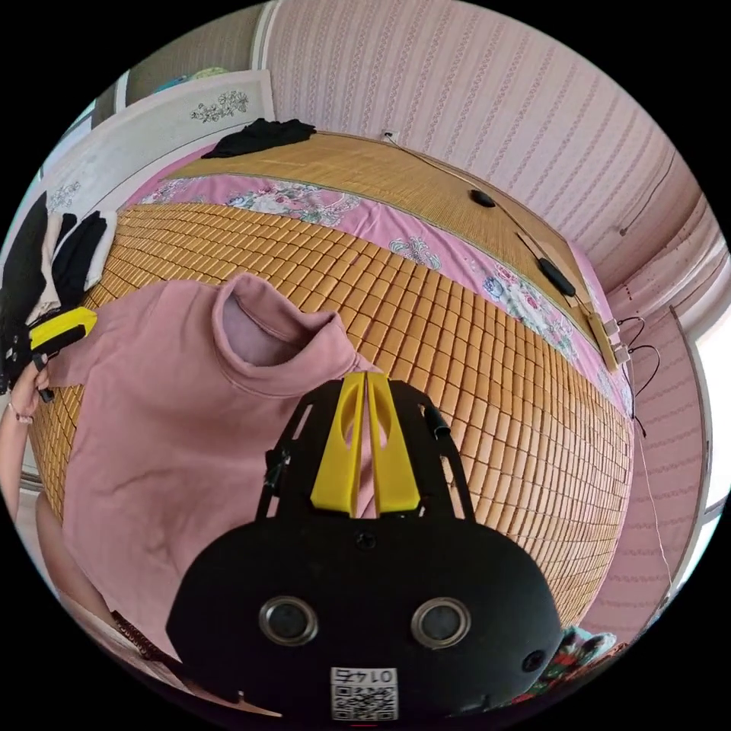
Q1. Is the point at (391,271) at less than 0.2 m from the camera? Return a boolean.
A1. false

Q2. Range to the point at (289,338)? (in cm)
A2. 22.7

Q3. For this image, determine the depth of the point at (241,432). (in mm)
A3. 192

